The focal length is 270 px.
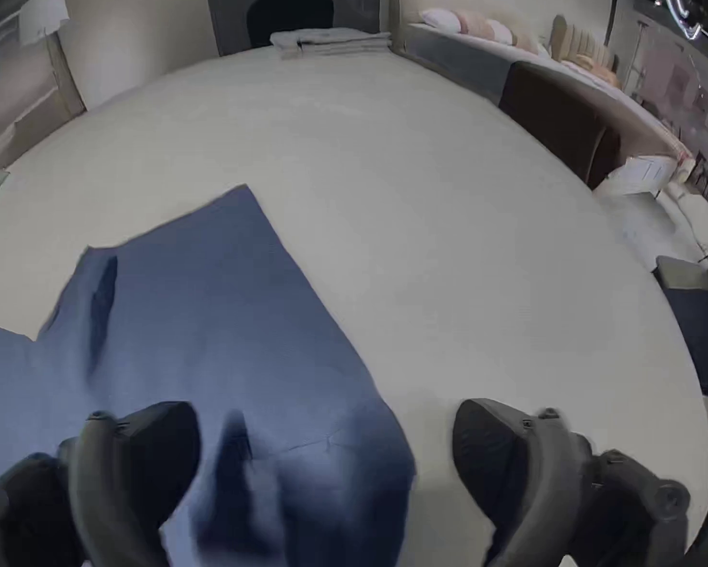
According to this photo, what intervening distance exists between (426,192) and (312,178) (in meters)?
0.099

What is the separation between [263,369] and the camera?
0.134 meters

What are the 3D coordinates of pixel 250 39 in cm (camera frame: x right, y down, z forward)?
(-54.4, -135.6, 103.8)

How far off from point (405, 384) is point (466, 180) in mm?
195

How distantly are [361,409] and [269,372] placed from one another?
0.051 metres

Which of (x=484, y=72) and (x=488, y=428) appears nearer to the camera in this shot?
(x=488, y=428)

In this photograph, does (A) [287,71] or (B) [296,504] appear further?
(A) [287,71]

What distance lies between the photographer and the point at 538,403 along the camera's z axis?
0.130 m

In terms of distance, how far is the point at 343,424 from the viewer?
0.400ft

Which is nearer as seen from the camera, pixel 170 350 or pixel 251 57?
pixel 170 350

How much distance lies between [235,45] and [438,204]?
100.30 inches

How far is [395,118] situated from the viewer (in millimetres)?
300

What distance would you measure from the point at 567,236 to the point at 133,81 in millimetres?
2854

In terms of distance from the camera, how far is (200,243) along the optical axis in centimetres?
17.1

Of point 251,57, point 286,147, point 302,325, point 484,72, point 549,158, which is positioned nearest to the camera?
point 302,325

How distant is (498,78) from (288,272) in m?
1.662

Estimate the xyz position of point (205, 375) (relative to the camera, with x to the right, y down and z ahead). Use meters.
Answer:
(-0.079, 0.051, 0.128)

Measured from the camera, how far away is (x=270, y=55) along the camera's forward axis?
0.561 meters

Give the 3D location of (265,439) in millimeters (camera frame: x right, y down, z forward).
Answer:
(-41, 76, 114)

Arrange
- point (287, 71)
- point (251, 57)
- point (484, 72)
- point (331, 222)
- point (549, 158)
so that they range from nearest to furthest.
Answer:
point (331, 222), point (549, 158), point (287, 71), point (251, 57), point (484, 72)

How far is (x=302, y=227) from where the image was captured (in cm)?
19.2

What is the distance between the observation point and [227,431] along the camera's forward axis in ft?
0.374

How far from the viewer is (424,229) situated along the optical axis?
19.6 centimetres
